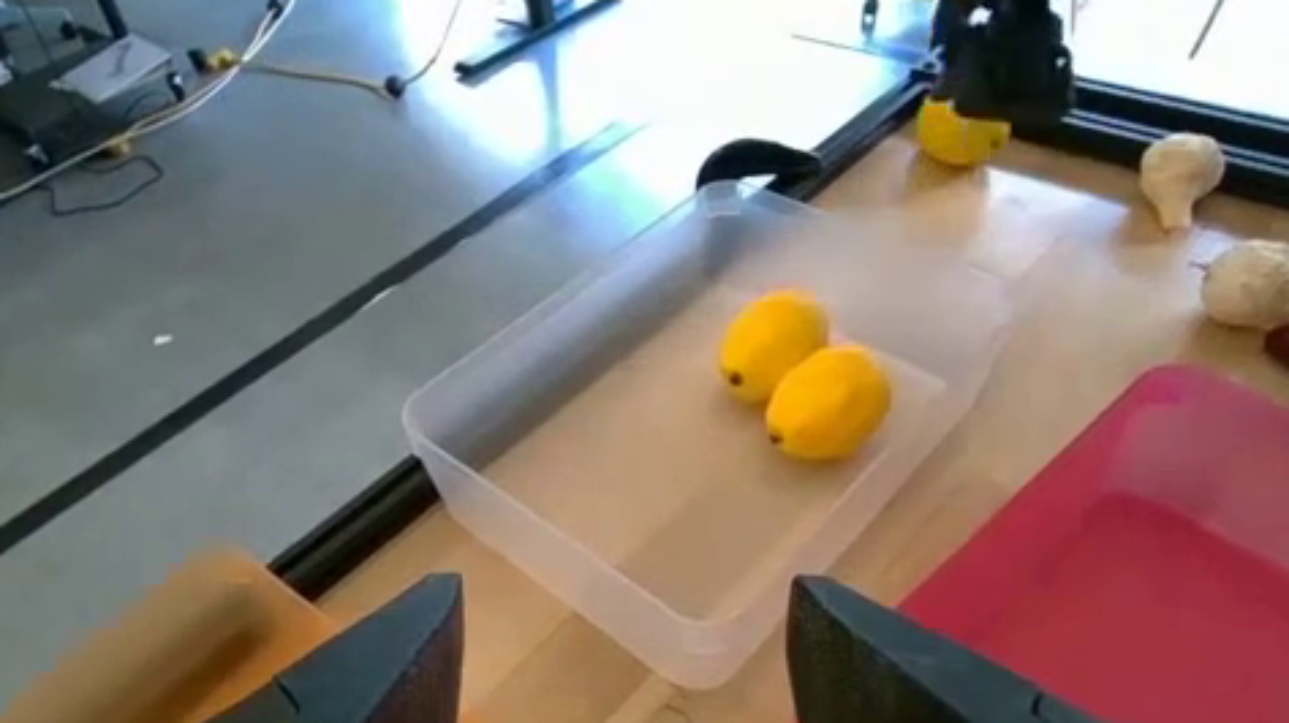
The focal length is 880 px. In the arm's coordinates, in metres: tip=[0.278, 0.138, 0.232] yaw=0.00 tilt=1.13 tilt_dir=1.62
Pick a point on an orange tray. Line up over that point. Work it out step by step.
Orange tray: pixel (183, 694)
Going straight down, the gripper lands: below the picture
Gap right in the picture: about -0.188 m
Gap up in the picture: about 0.134 m
Picture right, in the arm's axes = (cos(yaw), sin(yaw)) = (cos(0.00), sin(0.00)) = (1.000, 0.000)
Picture up, in the arm's axes = (-sin(yaw), cos(yaw)) = (0.000, 1.000)
Move = gap right * picture right + gap up * picture up = -0.188 * (1.000, 0.000) + 0.134 * (0.000, 1.000) = (-0.188, 0.134) m
New position = tip + move = (0.278, 0.138) + (-0.188, 0.134) = (0.090, 0.272) m
Distance to move = sqrt((-0.188)^2 + 0.134^2) = 0.231 m
Lined up before the move (within 0.02 m)? 0.231 >= 0.02, so no
